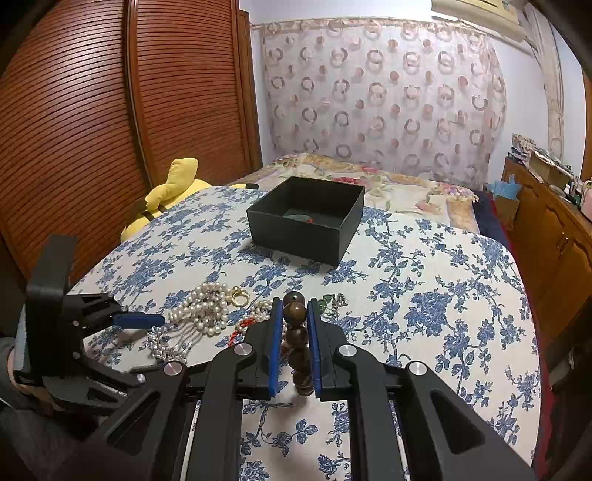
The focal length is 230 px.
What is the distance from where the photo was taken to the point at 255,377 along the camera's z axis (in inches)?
2.69

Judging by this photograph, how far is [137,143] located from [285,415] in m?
1.045

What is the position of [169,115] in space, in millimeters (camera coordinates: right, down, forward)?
(-564, -604, 781)

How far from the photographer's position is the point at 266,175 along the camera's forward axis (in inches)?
49.42

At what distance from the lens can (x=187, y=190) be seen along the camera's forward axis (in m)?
0.718

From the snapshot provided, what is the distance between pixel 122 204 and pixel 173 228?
0.621m

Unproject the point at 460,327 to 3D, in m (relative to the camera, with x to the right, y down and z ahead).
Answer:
(0.176, 0.083, 0.185)

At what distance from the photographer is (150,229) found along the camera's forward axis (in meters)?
0.398

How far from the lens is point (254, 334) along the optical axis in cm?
9.2

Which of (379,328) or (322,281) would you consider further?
(322,281)

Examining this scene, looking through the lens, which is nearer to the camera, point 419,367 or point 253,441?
point 419,367

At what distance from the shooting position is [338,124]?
188.2 cm

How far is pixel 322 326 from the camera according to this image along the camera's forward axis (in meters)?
0.097

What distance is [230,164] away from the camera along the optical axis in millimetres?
1271

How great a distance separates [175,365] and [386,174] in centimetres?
143.0

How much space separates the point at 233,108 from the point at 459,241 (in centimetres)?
133.9

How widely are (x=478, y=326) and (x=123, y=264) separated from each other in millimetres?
519

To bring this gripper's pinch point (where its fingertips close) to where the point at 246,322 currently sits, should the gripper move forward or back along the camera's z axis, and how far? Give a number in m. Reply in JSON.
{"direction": "forward", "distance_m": 0.090}

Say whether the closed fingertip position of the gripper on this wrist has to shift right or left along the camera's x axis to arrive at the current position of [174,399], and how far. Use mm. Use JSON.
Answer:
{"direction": "left", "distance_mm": 38}

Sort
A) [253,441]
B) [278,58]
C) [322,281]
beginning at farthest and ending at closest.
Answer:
[278,58]
[322,281]
[253,441]

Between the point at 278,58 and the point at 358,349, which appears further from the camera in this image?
the point at 278,58

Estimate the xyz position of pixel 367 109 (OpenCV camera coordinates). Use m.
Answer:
(0.652, -1.250, 1.688)

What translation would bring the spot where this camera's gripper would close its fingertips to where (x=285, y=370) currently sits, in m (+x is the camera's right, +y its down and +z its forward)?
(-0.009, 0.068, 0.050)

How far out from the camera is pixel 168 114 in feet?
2.550

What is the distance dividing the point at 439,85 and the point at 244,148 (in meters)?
1.712

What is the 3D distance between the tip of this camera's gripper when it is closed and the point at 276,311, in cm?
2.5

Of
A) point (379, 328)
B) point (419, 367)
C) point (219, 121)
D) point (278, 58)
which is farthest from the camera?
point (278, 58)
